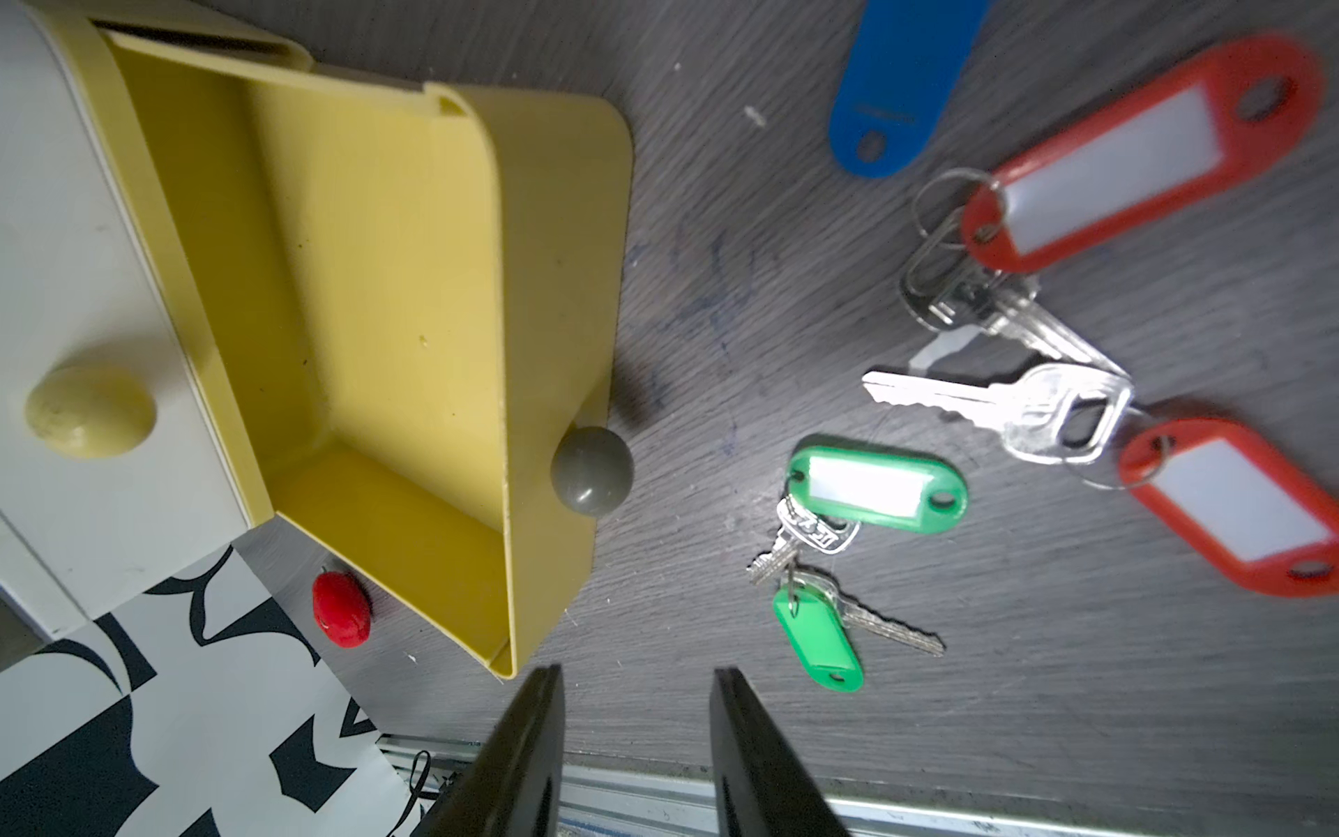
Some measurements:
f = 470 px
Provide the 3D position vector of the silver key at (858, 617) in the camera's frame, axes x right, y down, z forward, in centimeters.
(7.5, 6.5, 16.6)
